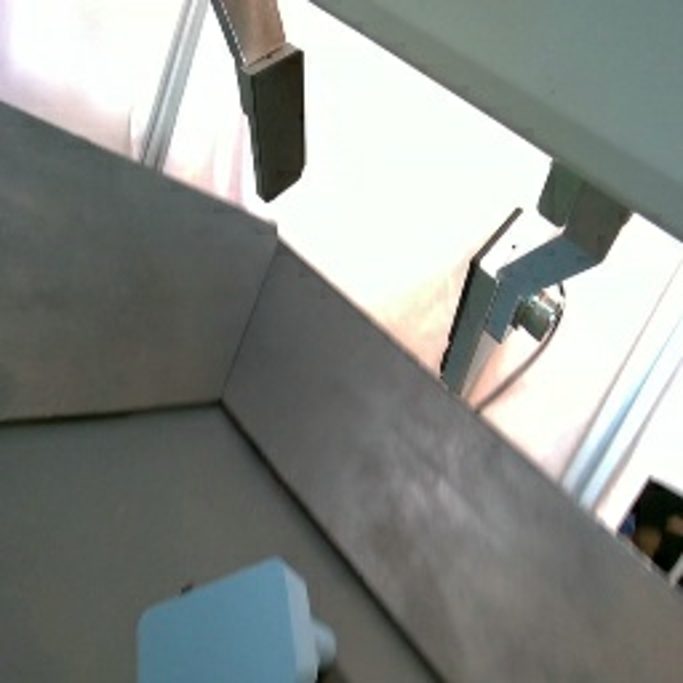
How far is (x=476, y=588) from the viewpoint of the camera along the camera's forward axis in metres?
0.406

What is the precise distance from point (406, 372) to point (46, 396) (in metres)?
0.380

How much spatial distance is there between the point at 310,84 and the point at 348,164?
15.0cm

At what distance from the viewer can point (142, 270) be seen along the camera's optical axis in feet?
1.467

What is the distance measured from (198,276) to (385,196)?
0.333 metres

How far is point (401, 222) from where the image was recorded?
26.35 inches

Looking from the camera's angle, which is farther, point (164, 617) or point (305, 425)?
point (305, 425)

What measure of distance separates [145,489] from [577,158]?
1.252ft

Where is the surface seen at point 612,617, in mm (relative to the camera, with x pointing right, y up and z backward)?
(262, -193, -389)

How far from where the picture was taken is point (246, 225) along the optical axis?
596 millimetres

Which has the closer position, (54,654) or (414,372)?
(54,654)

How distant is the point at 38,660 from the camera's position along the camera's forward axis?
9.21 inches

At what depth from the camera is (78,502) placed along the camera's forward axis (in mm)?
320

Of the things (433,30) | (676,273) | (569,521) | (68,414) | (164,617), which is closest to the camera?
(433,30)

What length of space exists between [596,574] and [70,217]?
56.9 centimetres

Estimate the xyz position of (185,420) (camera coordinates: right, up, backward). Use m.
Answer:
(-0.166, -0.064, -0.467)

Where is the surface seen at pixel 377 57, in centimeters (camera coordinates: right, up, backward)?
(7.6, 36.9, -71.2)

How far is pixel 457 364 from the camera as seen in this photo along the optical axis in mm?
122

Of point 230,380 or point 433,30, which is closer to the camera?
point 433,30

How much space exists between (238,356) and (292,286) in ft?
0.368

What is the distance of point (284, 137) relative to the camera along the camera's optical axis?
0.149 m

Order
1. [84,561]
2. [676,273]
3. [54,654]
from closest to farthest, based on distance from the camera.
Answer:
[54,654] < [84,561] < [676,273]

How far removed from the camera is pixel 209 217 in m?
0.538
